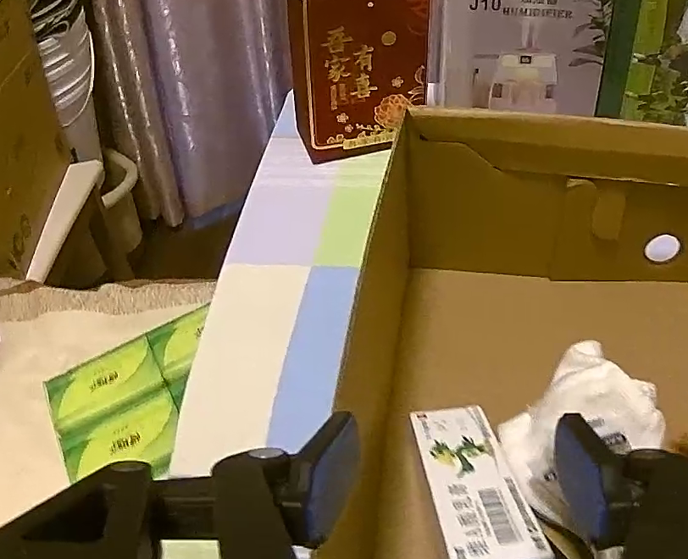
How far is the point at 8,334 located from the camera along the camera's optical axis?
828 millimetres

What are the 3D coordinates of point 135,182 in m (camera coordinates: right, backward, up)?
(-0.568, -1.622, 0.255)

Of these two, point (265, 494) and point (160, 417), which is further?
point (160, 417)

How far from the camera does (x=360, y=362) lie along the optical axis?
25.8 cm

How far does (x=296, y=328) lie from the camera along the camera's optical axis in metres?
0.420

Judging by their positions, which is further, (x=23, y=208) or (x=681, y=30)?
(x=23, y=208)

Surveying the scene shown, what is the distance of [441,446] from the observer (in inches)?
11.56

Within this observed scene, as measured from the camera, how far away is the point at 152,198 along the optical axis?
1.685 metres

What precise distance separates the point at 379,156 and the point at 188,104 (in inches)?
44.55

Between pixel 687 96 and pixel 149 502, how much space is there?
54.8cm

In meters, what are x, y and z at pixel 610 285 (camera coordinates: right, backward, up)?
(0.187, -0.415, -0.005)

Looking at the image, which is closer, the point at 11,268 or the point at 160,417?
the point at 160,417

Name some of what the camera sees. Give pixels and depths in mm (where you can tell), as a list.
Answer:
- red gift box (367, 61): 493 mm
- white humidifier box (524, 26): 451 mm
- white crumpled cloth (596, 388): 289 mm
- open cardboard box (382, 251)

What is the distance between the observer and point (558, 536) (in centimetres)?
27.1

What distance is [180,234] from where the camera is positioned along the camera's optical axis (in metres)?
1.719

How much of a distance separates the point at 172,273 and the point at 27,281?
71.8 centimetres

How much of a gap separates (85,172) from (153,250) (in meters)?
0.453

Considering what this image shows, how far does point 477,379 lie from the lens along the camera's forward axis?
0.373 metres
